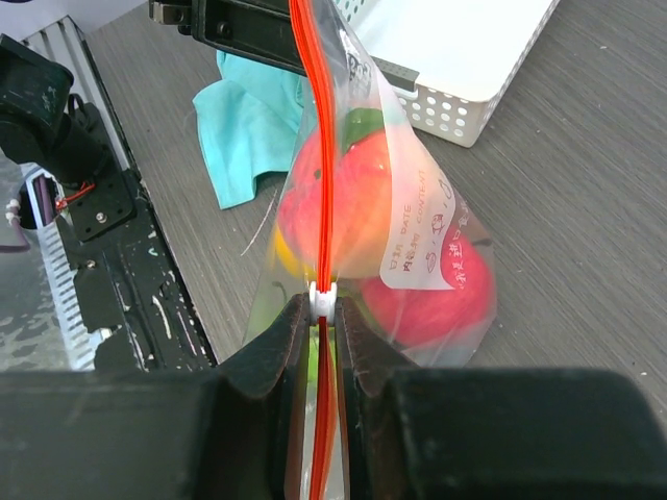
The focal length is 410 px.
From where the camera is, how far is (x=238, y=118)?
0.465m

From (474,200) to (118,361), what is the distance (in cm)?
36.7

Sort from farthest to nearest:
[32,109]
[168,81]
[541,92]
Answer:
1. [168,81]
2. [541,92]
3. [32,109]

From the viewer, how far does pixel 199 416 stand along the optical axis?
34 mm

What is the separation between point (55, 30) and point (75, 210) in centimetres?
35.3

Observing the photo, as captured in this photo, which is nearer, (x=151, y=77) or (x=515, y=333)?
(x=515, y=333)

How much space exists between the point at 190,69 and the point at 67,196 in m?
0.219

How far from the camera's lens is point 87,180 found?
46.4 cm

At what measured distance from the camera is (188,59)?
53.3 cm

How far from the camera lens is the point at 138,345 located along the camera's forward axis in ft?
1.278

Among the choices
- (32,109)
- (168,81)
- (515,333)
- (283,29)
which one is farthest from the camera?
(168,81)

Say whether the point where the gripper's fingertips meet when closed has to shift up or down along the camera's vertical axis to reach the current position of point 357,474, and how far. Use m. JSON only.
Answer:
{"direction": "down", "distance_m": 0.018}

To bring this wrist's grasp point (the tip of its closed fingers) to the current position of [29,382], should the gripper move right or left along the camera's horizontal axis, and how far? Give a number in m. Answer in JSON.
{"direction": "left", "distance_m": 0.023}

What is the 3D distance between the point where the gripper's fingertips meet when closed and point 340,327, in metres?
0.039

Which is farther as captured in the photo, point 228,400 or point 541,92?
point 541,92

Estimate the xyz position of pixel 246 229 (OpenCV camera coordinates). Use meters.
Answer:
(-0.083, -0.025, 0.416)

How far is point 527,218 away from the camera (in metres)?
0.364

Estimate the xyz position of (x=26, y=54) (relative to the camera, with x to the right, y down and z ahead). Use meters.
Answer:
(-0.275, -0.182, 0.370)

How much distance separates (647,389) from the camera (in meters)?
0.298

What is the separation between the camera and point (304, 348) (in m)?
0.109

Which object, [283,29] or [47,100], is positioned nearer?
[283,29]

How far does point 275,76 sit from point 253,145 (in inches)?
4.12

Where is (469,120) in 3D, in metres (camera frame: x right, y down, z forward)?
(0.124, -0.118, 0.358)

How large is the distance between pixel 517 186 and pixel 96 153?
449 millimetres

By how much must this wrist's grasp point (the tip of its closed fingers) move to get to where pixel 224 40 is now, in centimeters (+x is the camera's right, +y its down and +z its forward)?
(-5.3, -13.2, 6.7)

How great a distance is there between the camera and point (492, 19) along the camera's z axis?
45.3 cm

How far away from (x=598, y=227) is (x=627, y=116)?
12.4 centimetres
